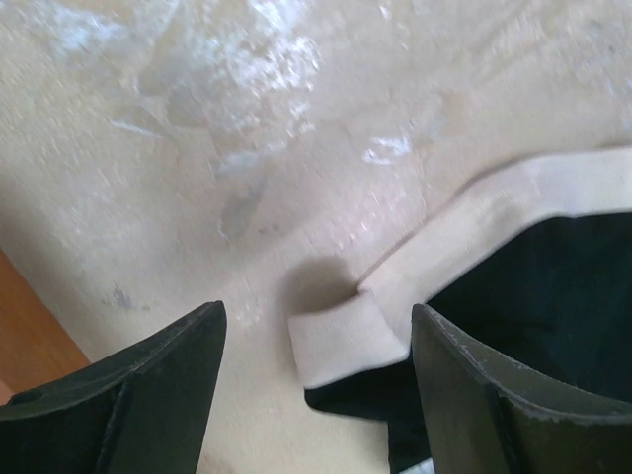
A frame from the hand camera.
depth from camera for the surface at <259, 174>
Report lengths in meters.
Maybe 0.190 meters.

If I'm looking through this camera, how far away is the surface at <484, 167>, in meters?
Roughly 0.217 meters.

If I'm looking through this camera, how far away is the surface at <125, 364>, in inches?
Around 3.5 inches.

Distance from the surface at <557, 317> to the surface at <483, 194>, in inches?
That's roughly 3.5 inches.

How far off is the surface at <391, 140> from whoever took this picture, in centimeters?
The camera is 20.0 centimeters from the surface at <391, 140>.

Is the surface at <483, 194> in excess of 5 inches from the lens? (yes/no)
Yes

